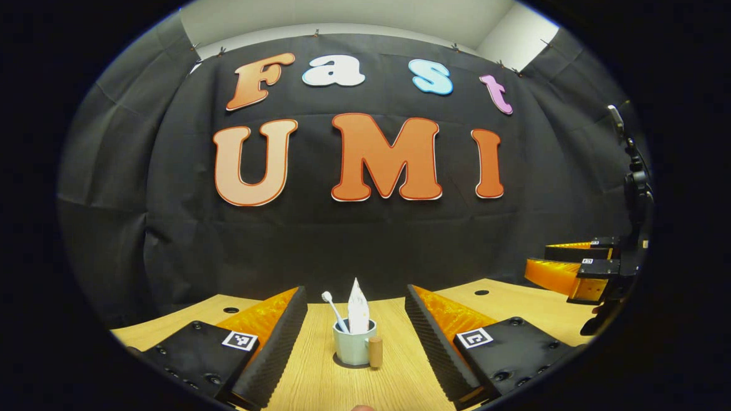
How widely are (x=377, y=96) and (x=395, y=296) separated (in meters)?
0.822

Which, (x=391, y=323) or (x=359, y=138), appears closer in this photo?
(x=391, y=323)

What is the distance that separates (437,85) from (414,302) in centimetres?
89.5

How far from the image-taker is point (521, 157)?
0.761 meters

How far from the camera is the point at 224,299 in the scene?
0.514m

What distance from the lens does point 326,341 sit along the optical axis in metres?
0.398

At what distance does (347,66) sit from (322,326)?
103.9cm

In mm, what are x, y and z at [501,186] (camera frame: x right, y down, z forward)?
(585, -92, 711)

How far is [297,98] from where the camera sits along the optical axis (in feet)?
1.890

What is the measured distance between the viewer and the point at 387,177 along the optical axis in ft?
2.037

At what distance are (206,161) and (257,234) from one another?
347 millimetres

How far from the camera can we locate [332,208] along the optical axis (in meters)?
0.592

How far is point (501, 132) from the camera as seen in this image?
73.2 centimetres

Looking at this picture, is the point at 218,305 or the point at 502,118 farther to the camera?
the point at 502,118

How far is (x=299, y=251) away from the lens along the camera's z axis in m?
0.570

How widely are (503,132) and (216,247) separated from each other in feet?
4.266

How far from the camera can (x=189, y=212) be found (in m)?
0.487

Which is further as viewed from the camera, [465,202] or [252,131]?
[465,202]

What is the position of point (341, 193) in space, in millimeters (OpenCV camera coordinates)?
(-71, -40, 593)

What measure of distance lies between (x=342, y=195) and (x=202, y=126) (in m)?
0.611

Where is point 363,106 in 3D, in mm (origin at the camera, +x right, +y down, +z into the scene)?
(-3, -391, 621)
